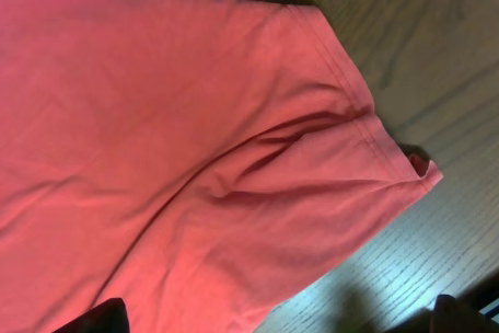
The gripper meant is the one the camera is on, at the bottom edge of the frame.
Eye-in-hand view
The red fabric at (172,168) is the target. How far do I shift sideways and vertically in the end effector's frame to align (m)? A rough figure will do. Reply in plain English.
The alignment correction needed for the red fabric at (172,168) in gripper coordinates is 0.10 meters left and 0.04 meters down.
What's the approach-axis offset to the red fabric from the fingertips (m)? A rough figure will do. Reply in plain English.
Along the gripper's pointing direction, the red fabric lies ahead of the fingertips by 0.24 meters.
